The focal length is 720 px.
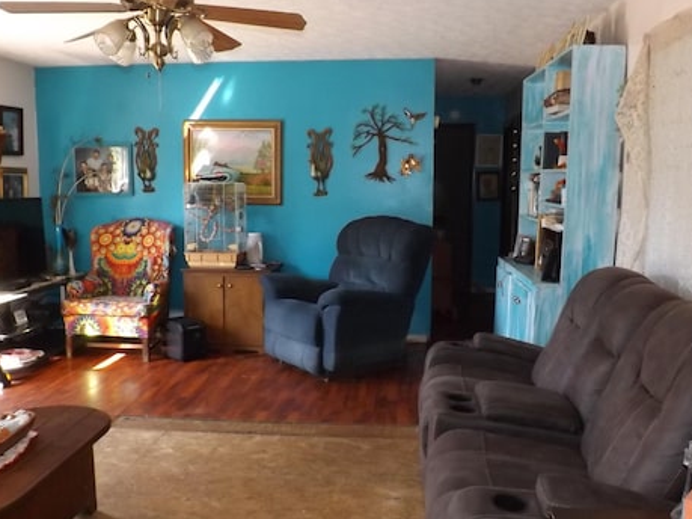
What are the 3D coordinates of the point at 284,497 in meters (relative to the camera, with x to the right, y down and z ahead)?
(-0.26, 1.00, 2.99)

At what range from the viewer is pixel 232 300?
543 centimetres

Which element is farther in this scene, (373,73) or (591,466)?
(373,73)

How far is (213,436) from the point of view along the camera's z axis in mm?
3660

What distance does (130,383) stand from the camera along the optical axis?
15.1 ft

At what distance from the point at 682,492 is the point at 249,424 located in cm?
252

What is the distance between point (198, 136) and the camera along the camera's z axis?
5.78 meters

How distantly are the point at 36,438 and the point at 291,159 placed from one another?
356cm

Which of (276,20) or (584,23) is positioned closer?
(276,20)

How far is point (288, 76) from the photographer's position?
5684mm

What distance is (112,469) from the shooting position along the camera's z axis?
10.6 ft

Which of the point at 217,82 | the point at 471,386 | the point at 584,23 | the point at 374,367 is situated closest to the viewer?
the point at 471,386

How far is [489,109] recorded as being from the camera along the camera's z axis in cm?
784

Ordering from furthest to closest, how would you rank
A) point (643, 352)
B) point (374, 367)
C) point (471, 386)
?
1. point (374, 367)
2. point (471, 386)
3. point (643, 352)

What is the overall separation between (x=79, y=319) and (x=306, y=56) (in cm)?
259

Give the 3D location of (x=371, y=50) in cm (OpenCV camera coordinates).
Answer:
(18, -150, 519)

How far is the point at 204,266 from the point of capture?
5.50m

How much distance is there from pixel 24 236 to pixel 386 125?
114 inches

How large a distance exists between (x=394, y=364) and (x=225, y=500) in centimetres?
220

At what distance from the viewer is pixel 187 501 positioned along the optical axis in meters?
2.93

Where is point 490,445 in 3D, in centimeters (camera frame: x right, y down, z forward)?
(48, 62, 238)

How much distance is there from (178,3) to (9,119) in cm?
351

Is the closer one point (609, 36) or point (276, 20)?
point (276, 20)
